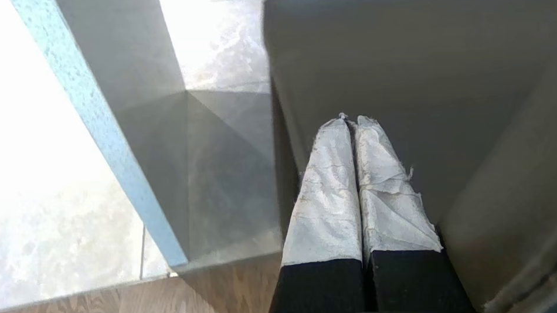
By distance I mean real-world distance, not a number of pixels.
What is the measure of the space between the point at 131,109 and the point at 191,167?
0.410 m

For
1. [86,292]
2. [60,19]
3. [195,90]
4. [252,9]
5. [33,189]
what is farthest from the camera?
[252,9]

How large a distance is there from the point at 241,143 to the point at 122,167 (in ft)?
1.602

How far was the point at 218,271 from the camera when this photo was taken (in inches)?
32.66

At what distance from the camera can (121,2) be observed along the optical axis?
26.65 inches

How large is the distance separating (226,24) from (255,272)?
1.010 m

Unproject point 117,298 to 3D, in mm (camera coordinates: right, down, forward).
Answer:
(-324, 288, 807)

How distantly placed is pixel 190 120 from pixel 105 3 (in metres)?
0.566

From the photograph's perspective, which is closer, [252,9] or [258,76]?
[258,76]

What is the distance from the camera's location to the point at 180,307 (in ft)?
2.578

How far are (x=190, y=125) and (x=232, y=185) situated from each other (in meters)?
0.261

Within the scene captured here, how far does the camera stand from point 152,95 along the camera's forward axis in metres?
0.796

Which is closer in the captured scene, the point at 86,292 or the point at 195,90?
the point at 86,292

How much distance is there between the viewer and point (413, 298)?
0.234 feet

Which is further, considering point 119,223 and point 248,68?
point 248,68

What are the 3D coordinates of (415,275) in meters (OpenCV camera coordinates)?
(0.028, 0.024, 0.075)

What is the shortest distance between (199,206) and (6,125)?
675 millimetres

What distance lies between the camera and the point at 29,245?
0.904 m

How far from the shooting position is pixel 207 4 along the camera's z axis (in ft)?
5.257

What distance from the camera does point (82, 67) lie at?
0.467m

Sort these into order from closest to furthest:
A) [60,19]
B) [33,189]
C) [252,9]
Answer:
[60,19], [33,189], [252,9]

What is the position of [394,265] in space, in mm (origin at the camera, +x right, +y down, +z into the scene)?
(24, 23, 78)

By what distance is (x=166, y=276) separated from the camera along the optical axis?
0.831 meters
